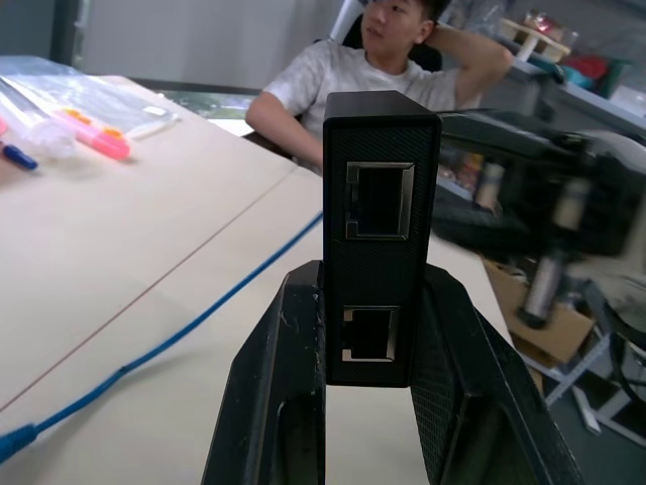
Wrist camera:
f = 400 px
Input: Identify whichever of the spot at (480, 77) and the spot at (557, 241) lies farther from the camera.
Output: spot at (480, 77)
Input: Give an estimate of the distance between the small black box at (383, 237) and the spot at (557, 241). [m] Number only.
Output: 0.104
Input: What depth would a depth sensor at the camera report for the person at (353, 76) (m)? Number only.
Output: 0.950
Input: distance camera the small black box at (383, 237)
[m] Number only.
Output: 0.078
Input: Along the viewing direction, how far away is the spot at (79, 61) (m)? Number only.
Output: 0.701
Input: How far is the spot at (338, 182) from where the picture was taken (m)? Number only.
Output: 0.077
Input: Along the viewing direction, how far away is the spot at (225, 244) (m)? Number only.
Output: 0.391
